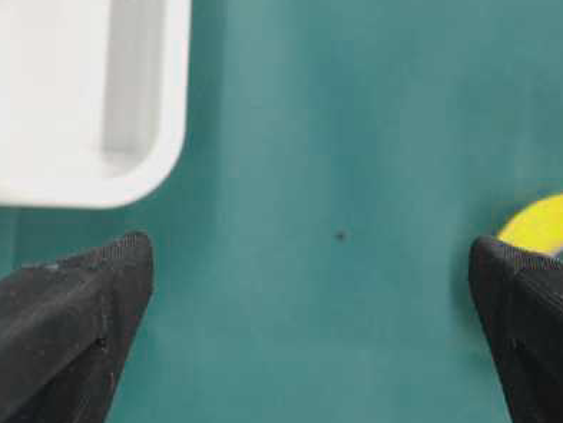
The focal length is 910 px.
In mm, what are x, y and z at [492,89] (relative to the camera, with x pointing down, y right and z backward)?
(-53, 91, -394)

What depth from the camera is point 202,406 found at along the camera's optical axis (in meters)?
0.38

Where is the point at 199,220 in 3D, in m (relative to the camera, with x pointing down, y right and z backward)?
(0.004, -0.035, -0.391)

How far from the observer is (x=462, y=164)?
1.282 ft

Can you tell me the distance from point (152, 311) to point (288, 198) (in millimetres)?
75

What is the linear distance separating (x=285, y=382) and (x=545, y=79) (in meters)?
0.17

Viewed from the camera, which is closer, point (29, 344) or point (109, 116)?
point (29, 344)

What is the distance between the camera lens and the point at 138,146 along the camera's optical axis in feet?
1.26

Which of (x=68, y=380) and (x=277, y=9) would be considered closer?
(x=68, y=380)

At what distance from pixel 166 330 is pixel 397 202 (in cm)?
11.2

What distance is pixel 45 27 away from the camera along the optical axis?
0.40m

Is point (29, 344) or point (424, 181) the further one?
point (424, 181)

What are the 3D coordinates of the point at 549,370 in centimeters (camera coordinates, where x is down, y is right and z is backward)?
(2.2, 3.7, -12.6)

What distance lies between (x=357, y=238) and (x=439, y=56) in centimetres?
8.7

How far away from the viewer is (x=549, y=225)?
14.55 inches

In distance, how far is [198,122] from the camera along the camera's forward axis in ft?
1.30

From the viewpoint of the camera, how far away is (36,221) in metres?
0.39

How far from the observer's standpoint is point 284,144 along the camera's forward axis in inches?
15.50

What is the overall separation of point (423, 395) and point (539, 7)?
175mm

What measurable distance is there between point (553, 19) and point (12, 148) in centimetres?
24.2

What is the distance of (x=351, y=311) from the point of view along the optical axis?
1.263ft

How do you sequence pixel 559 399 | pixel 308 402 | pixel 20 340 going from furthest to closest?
pixel 308 402
pixel 559 399
pixel 20 340

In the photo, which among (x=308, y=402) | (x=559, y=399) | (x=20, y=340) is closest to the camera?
(x=20, y=340)
